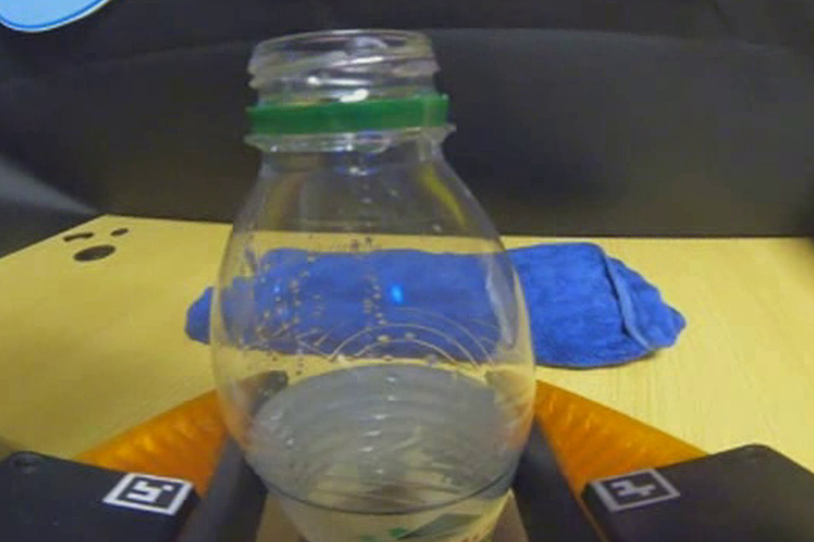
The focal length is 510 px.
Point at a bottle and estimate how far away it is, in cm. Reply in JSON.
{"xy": [372, 347], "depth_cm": 8.6}
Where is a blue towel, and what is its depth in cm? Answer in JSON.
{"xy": [606, 323], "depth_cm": 32.1}
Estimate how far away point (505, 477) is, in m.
0.098
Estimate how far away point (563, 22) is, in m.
0.383
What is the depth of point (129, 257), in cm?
55.0
